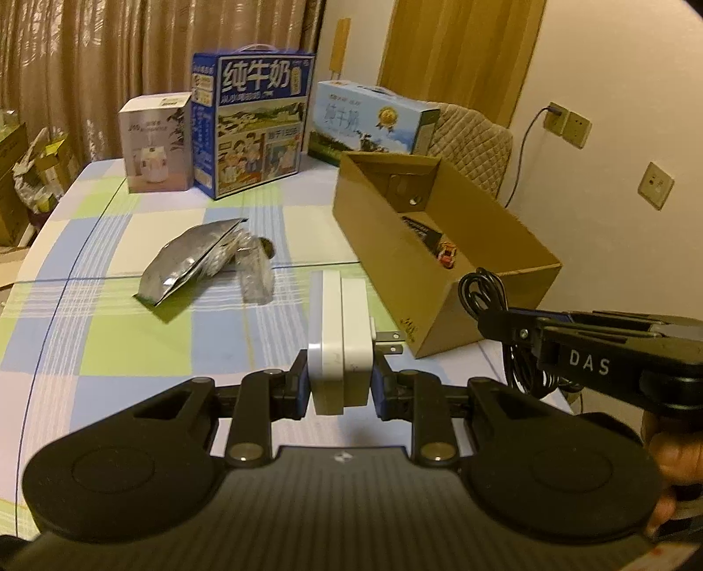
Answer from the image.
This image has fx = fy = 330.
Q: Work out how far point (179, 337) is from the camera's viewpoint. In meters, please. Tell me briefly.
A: Around 0.361 metres.
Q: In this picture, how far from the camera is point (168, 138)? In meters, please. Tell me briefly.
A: Around 0.519 metres.
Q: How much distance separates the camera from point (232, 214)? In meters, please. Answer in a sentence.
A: It's roughly 0.571 metres from the lens.
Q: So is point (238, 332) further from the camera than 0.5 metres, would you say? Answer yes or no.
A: No
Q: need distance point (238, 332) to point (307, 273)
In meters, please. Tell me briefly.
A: 0.148 metres or so.
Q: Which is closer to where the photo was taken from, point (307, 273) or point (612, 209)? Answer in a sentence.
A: Point (307, 273) is nearer.
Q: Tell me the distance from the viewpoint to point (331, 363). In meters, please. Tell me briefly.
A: 0.131 metres.
